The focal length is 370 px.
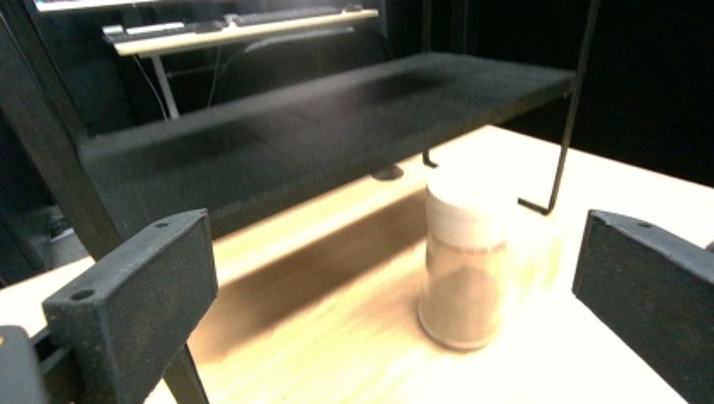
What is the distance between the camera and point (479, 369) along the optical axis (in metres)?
0.244

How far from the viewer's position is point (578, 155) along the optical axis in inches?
21.07

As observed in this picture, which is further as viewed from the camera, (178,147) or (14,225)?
(14,225)

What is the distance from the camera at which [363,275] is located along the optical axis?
1.116ft

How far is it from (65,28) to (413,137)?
192.1 cm

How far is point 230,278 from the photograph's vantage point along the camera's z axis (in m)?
0.348

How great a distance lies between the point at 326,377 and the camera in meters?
0.255

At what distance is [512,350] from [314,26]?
4.736ft

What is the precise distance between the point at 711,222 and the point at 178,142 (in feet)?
1.722

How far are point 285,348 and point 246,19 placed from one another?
159.0cm

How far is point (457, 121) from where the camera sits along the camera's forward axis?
0.819 ft

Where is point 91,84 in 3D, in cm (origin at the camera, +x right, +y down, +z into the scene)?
(-119.6, -52.9, 163.5)

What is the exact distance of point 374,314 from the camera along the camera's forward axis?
0.297 meters

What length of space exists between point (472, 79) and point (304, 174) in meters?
0.209

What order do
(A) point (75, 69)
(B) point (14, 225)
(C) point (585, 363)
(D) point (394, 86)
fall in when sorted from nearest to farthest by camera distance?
(C) point (585, 363) → (D) point (394, 86) → (B) point (14, 225) → (A) point (75, 69)

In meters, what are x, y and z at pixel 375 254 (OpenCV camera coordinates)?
(0.018, 0.052, 0.366)

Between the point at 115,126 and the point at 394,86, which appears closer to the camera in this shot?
the point at 394,86

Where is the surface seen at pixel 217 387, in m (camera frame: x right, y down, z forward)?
(-0.098, 0.130, 0.257)

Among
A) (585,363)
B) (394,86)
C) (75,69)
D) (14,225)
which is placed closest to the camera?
(585,363)

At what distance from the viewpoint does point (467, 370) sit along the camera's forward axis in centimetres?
24.4

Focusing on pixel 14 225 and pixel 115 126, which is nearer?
pixel 14 225

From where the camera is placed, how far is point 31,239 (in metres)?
1.256

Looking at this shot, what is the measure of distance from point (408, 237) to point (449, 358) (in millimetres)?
152
